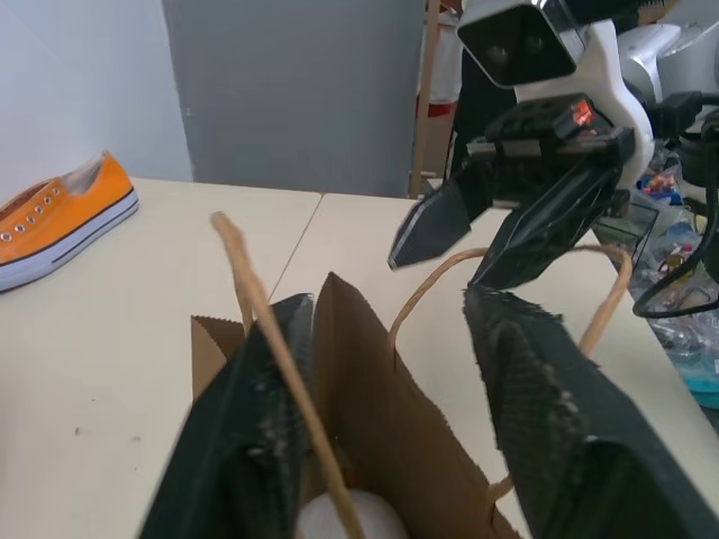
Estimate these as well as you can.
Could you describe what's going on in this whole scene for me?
A brown paper bag with twisted handles stands on a pale table, with something white and rounded inside it. A black and white robot gripper reaches in from the upper right, and the dark fingers of the camera's own gripper are in the foreground. An orange shoe with a white sole sits on the left, and there is a clutter of plastic packaging at the right.

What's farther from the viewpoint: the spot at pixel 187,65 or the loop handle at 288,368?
The spot at pixel 187,65 is deeper.

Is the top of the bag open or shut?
Open

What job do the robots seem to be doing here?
They seem to be handling a paper bag, perhaps to pack something into it or to lift it by its handles.

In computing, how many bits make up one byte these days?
Eight bits

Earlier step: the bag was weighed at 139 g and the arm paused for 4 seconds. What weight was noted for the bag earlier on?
139 g

